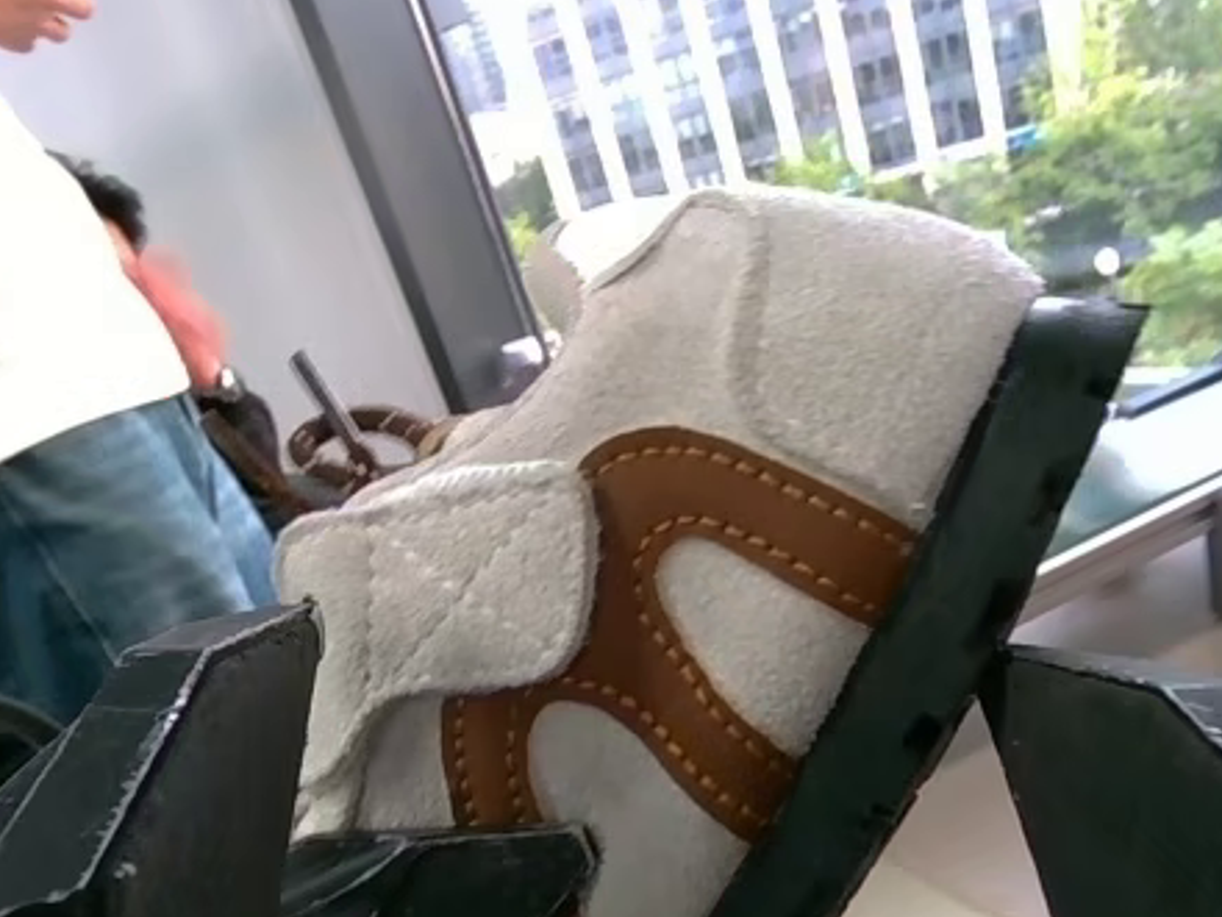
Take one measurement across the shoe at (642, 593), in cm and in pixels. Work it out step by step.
Physical size: about 7.6 cm
Opposite edges: (501, 826), (879, 207)
Apparent size = sqrt((879 - 501)^2 + (826 - 207)^2) = 725 px
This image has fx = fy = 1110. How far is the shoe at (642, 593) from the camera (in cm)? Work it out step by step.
Depth = focal length * physical size / apparent size = 1110 * 7.6 / 725 = 11.6 cm
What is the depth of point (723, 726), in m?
0.112
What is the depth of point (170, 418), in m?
0.905
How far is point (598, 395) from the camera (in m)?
0.120
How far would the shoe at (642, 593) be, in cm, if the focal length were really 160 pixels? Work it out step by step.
Depth = focal length * physical size / apparent size = 160 * 7.6 / 725 = 1.7 cm
